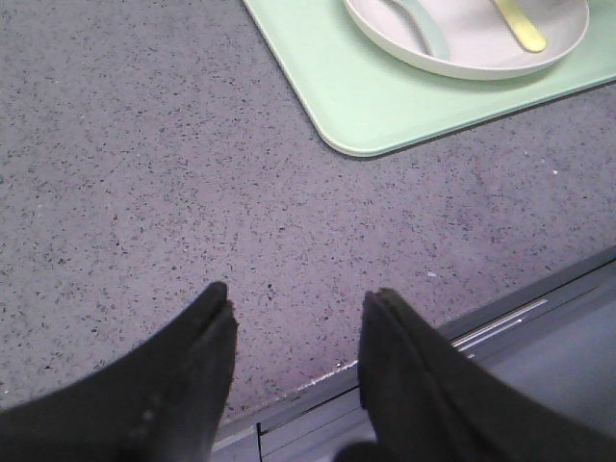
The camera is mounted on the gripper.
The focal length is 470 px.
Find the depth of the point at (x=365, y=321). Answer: I'd estimate 0.122 metres.
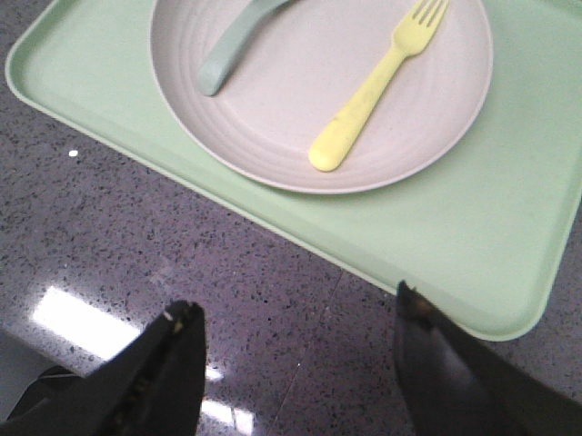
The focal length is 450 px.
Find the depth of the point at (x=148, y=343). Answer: I'd estimate 0.089 metres.
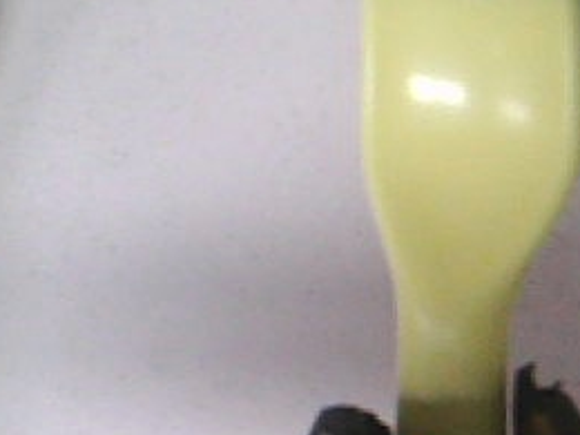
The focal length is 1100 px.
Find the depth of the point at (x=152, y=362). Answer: I'd estimate 0.175 metres.
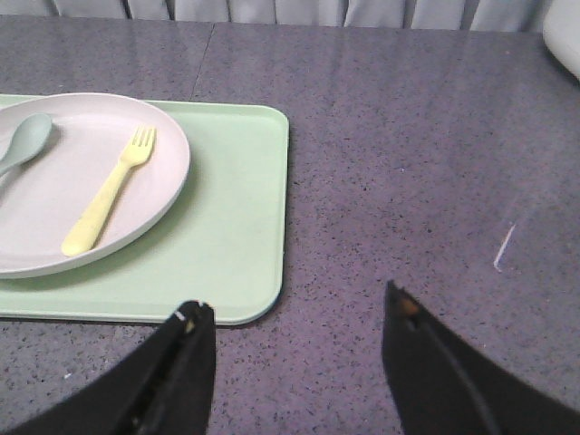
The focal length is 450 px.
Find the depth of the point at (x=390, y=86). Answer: I'd estimate 0.541 metres.
